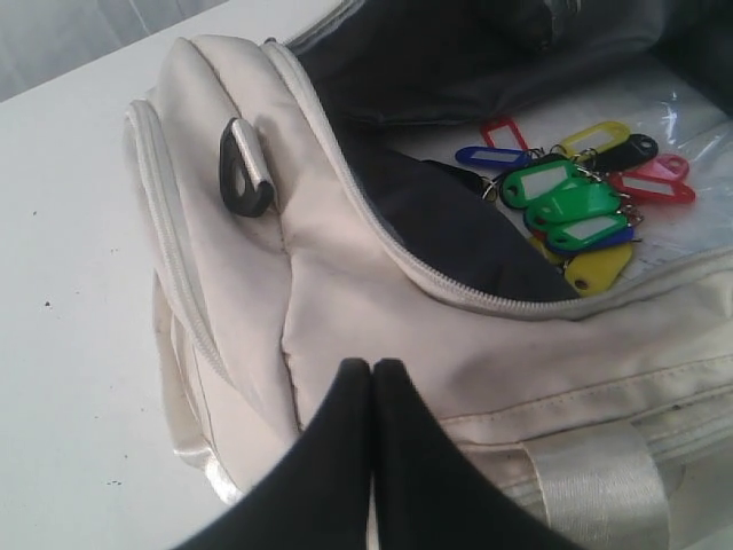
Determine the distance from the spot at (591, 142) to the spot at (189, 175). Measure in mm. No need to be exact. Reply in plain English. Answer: Taking depth into account, the spot at (591, 142) and the spot at (189, 175) are 232 mm apart.
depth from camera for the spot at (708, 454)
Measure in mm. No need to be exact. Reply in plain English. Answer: The range from the camera to the spot at (708, 454) is 174 mm.
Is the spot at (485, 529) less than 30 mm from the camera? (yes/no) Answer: no
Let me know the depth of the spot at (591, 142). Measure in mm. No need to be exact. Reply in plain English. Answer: The distance between the lens and the spot at (591, 142) is 336 mm.
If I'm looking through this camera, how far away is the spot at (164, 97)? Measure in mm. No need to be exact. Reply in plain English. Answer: In this image, the depth of the spot at (164, 97) is roughly 279 mm.
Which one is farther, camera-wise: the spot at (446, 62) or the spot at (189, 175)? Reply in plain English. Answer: Of the spot at (446, 62) and the spot at (189, 175), the more distant from the viewpoint is the spot at (446, 62).
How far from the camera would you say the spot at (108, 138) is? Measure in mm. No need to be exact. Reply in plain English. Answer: The scene depth at the spot at (108, 138) is 549 mm.
